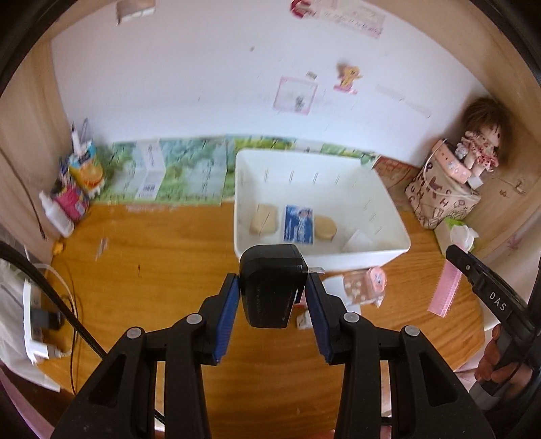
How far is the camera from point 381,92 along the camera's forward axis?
312mm

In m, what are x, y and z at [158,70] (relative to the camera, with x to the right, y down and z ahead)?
(-0.207, -0.285, 0.258)

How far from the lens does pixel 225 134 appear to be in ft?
1.302

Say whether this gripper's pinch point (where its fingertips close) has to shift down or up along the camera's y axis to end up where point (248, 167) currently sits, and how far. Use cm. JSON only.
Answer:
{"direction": "up", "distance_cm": 16.0}

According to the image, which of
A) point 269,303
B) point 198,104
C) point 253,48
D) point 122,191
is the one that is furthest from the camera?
point 122,191

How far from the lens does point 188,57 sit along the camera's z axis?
25.1cm

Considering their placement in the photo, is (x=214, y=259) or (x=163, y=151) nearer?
(x=214, y=259)

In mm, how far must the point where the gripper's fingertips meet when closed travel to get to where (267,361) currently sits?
216

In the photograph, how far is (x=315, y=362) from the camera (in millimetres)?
270

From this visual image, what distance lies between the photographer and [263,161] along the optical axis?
1.395 feet

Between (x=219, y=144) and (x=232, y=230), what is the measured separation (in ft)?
0.615

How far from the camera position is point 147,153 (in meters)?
0.409

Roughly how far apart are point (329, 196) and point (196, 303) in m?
0.366

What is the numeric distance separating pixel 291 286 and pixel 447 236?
551 millimetres

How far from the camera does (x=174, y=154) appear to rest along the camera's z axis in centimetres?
42.3

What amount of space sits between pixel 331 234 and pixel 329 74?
309 mm

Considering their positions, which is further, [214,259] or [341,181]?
[341,181]

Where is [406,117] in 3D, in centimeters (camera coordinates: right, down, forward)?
(30.9, -24.7, 35.3)

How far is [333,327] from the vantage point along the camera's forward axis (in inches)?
2.65

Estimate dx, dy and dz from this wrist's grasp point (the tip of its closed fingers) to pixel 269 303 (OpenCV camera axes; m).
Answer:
(-0.001, 0.012, -0.011)

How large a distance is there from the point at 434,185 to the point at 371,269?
0.976 ft

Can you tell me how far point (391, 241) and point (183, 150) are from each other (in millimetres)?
485

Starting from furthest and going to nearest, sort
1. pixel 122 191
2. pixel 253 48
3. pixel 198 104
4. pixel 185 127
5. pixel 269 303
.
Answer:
pixel 122 191
pixel 185 127
pixel 198 104
pixel 253 48
pixel 269 303

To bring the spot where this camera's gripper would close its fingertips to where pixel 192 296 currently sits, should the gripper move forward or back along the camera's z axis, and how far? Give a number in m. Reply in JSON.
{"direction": "forward", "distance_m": 0.178}

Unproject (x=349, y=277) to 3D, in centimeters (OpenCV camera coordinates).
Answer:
(14.5, 9.6, 36.0)

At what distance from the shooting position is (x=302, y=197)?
46.3 centimetres

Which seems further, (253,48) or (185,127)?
(185,127)
